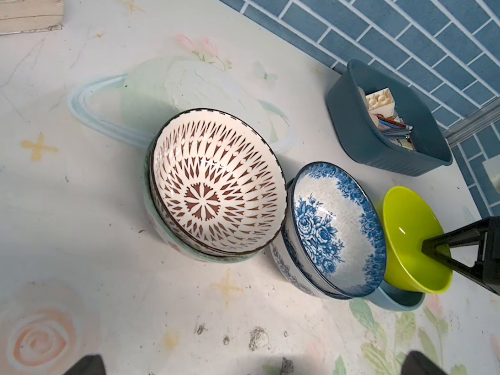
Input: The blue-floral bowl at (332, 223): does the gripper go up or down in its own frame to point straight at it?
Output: down
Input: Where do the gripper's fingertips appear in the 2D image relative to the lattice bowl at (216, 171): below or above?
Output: below
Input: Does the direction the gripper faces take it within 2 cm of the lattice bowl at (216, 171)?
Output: no
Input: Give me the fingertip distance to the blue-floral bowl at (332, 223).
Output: 25.7 cm
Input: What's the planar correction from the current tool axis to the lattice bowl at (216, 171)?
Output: left 3.1 cm; down 3.0 cm
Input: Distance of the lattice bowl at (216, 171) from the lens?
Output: 28.1 cm
